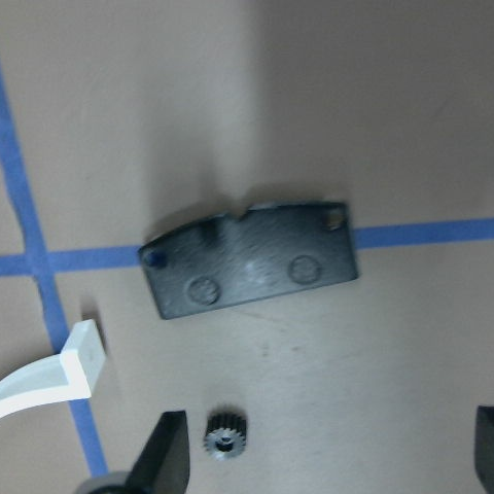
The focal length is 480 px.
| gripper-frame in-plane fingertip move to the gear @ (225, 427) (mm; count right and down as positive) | -45, 38 |
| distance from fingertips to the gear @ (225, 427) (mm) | 92 |
